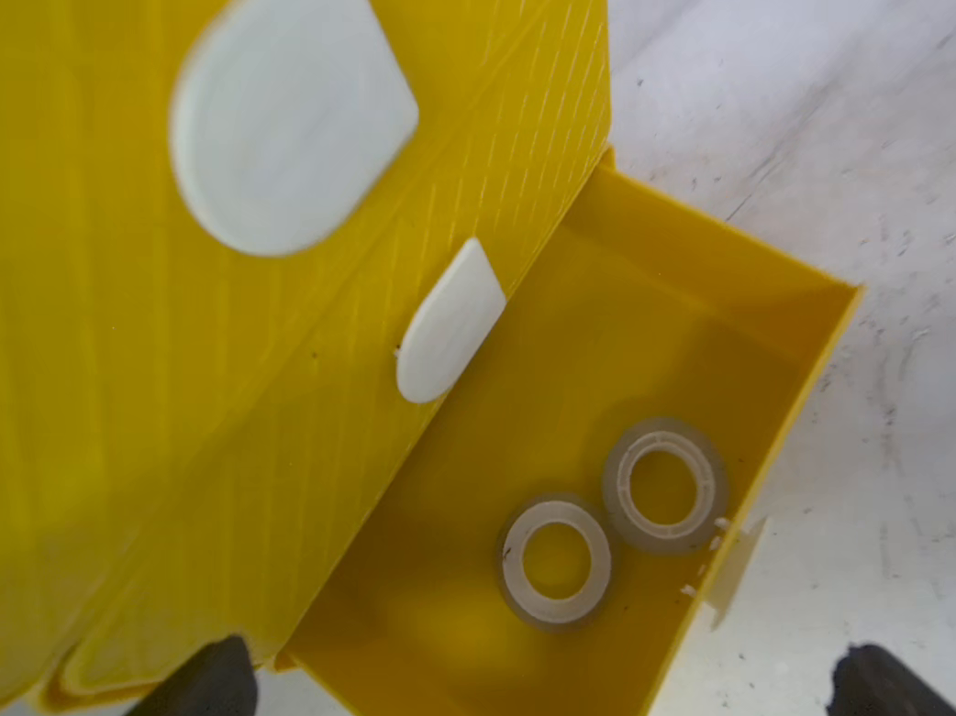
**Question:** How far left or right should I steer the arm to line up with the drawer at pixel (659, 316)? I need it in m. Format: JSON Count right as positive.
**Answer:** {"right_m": 0.048}

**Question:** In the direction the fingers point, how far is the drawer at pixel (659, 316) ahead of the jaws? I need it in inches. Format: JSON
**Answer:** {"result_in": 7.1}

